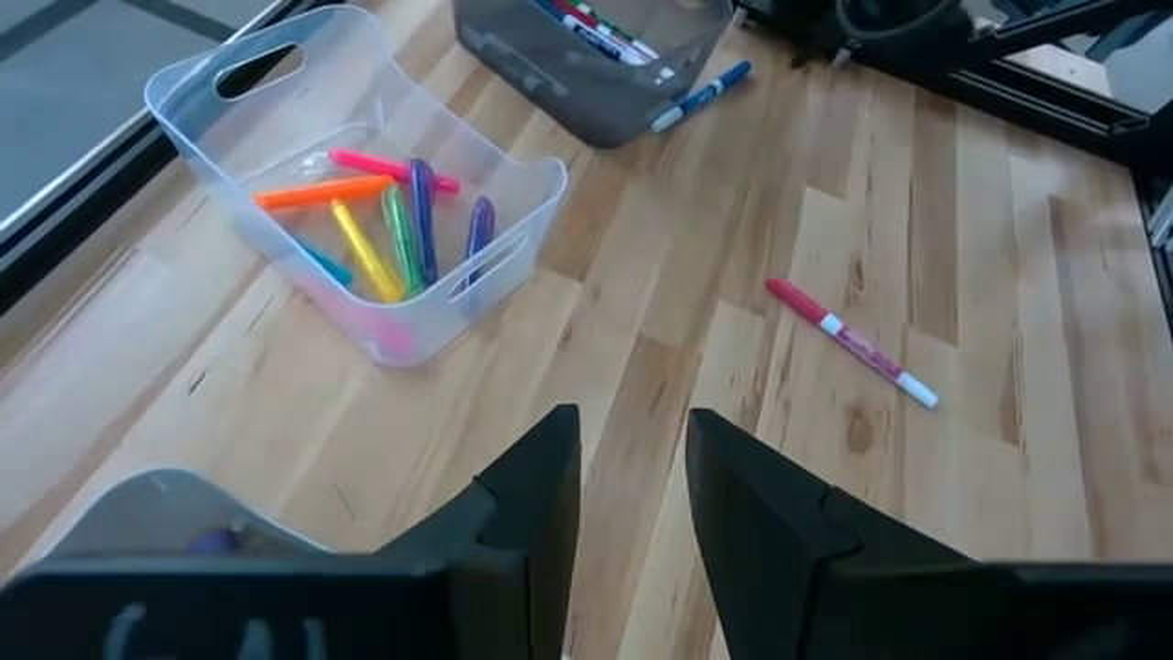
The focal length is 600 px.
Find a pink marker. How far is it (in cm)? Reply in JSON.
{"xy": [783, 290], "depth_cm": 41.4}
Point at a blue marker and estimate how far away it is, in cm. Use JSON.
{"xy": [702, 98], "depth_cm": 49.4}
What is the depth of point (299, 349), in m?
0.331
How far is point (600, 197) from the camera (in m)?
0.430
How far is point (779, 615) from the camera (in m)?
0.069
